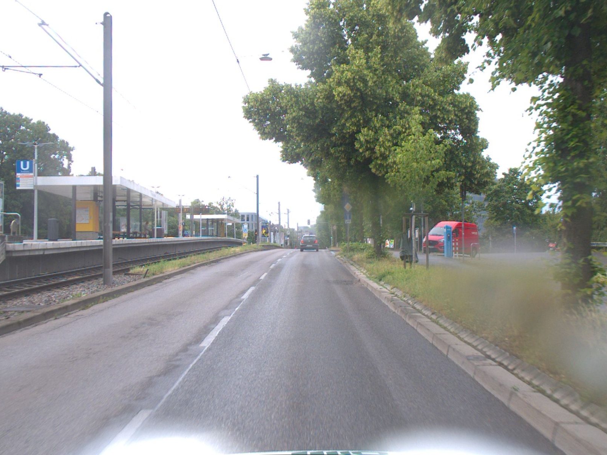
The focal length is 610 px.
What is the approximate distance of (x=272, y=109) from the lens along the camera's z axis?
2788 cm

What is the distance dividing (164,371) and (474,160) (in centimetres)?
2352

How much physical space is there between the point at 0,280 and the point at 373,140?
15.0 meters

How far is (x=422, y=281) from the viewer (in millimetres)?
14753

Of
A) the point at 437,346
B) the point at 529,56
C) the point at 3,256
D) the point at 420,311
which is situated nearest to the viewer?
the point at 529,56

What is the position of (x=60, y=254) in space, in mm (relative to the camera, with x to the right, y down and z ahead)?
(-9536, 1029, 24129)

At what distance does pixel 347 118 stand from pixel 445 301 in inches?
664

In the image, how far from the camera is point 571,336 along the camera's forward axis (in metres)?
7.16

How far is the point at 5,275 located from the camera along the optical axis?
1956cm

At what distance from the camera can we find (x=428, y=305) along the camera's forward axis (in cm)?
1129

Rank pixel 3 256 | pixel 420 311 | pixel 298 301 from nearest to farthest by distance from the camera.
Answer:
pixel 420 311 → pixel 298 301 → pixel 3 256

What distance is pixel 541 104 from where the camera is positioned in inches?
319

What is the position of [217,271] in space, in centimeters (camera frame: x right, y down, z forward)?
(-327, 160, 2333)

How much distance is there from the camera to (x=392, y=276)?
1653 centimetres

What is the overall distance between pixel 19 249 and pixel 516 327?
15931 millimetres

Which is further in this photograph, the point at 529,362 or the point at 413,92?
the point at 413,92

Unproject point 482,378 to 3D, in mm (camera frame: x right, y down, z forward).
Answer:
(1901, 1533, 6505)

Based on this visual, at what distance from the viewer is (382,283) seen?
16.7 m

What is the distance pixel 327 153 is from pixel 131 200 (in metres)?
18.3

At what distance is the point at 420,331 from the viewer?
9.79 metres

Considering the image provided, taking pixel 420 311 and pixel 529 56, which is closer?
pixel 529 56

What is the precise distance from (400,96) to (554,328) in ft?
68.1
